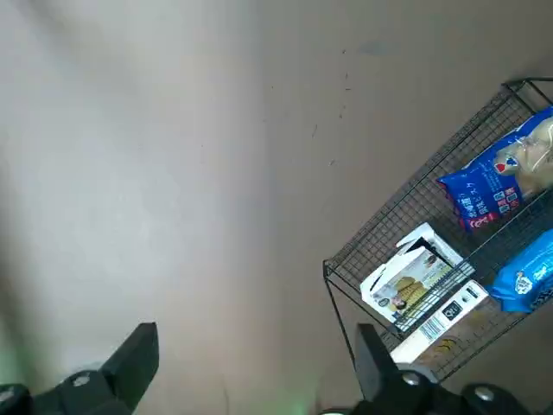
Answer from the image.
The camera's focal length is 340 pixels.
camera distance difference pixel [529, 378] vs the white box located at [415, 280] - 8.0 cm.
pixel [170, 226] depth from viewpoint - 61.8 cm.
